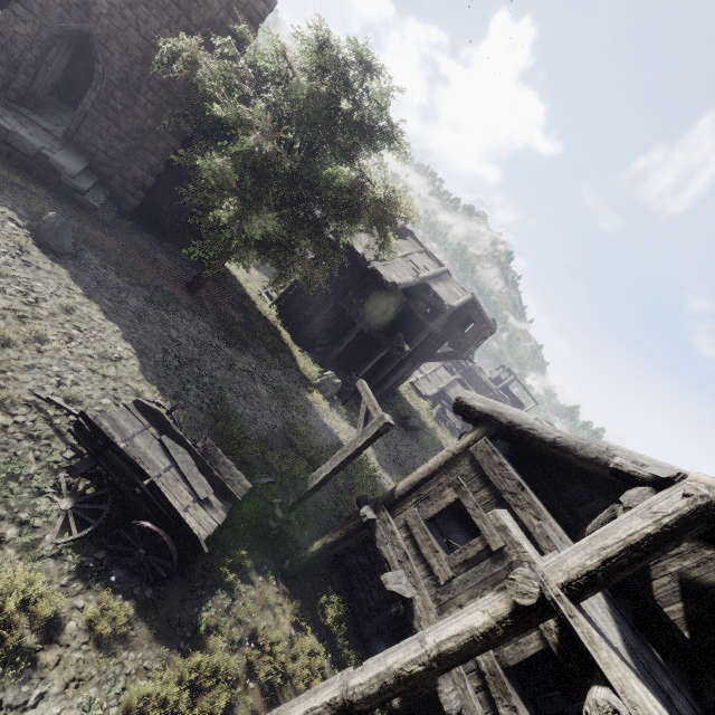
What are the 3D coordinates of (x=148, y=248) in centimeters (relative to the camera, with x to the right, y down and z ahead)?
(-923, -480, 1575)

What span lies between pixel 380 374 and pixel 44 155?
18254 millimetres

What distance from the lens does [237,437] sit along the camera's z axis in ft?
33.8

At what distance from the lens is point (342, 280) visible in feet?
69.7

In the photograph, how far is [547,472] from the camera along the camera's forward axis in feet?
33.2

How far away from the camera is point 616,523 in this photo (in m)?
3.53

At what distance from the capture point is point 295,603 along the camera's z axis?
797 cm

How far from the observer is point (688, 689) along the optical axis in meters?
4.96

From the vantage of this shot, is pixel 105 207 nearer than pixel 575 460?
No

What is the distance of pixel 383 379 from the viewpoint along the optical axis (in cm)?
2511

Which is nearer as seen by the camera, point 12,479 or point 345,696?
point 345,696

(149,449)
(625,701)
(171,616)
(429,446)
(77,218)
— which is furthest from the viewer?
(429,446)

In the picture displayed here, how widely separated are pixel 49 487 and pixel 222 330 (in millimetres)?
10135

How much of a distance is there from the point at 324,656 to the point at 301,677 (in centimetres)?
81

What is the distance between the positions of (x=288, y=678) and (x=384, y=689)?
12.7 feet

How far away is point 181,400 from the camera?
1009cm

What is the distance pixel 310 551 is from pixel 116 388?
598cm

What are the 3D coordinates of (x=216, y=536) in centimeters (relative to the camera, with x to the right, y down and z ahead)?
(-296, 376, 749)

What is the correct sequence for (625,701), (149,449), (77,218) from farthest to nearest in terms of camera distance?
1. (77,218)
2. (149,449)
3. (625,701)

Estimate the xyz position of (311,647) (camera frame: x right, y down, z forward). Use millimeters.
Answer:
(-962, 6012, 7414)

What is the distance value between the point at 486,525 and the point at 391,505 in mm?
2032

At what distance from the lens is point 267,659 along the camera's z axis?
6.58 metres
